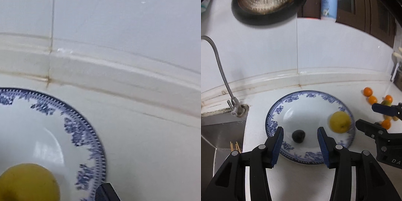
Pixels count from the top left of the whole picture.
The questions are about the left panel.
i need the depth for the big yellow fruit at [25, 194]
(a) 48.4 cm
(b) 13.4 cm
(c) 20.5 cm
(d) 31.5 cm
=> b
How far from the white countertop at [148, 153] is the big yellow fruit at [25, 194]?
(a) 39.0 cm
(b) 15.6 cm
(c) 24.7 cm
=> b
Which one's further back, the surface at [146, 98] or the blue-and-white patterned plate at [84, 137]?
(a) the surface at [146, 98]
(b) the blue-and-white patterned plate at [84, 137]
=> a
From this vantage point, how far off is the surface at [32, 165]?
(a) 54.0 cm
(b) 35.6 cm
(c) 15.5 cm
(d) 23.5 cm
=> c
